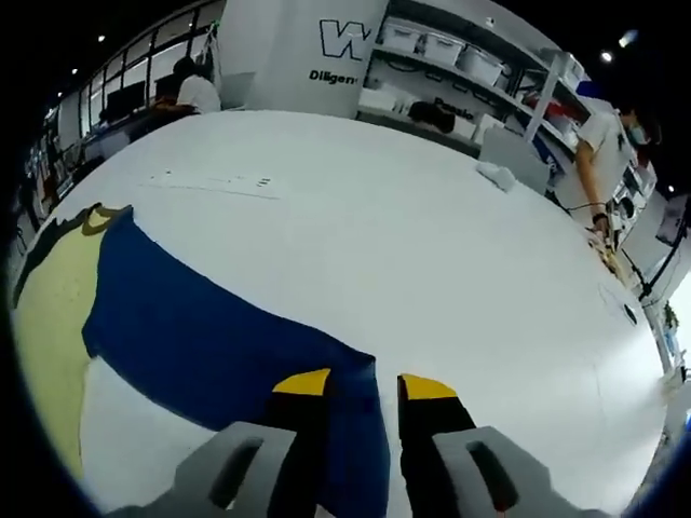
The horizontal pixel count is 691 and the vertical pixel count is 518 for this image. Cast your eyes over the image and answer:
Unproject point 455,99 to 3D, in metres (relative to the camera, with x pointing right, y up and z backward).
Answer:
(0.989, 1.752, -1.691)

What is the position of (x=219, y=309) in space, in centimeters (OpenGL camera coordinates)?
(-10.0, -2.8, -14.1)

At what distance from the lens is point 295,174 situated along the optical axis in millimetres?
299

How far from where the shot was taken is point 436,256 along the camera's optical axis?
0.776ft

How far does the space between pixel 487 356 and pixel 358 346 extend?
11.2 cm

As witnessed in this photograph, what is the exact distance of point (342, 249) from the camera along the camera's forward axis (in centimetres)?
21.2

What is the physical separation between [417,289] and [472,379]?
0.301 ft

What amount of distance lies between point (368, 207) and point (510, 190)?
1.706 feet

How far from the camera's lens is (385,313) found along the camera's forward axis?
0.173 metres

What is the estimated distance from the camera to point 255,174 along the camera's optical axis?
0.926ft

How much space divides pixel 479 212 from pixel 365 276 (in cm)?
28.3

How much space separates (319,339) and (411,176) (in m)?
0.346

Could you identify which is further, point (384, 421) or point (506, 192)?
point (506, 192)

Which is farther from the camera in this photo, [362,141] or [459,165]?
[459,165]

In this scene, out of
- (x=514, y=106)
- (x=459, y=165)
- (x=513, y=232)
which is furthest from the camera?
(x=514, y=106)

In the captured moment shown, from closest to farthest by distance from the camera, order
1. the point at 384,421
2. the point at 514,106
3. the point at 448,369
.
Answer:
1. the point at 384,421
2. the point at 448,369
3. the point at 514,106

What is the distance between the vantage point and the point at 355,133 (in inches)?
20.75

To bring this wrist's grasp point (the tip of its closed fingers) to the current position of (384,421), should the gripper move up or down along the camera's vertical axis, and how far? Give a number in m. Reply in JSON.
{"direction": "down", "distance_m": 0.038}

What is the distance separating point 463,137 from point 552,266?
66.68 inches

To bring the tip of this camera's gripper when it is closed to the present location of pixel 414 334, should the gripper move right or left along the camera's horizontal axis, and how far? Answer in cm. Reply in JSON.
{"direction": "right", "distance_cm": 3.1}

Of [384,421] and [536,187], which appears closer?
[384,421]

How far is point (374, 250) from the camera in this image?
8.66 inches

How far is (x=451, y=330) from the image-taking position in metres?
0.174

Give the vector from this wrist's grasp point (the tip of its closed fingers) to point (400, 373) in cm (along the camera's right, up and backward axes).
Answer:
(1.7, -1.5, -1.4)

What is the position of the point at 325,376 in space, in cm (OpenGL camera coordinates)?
(-1.6, -5.0, -9.8)

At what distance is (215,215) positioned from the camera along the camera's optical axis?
20.9 cm

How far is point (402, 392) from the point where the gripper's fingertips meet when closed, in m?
0.041
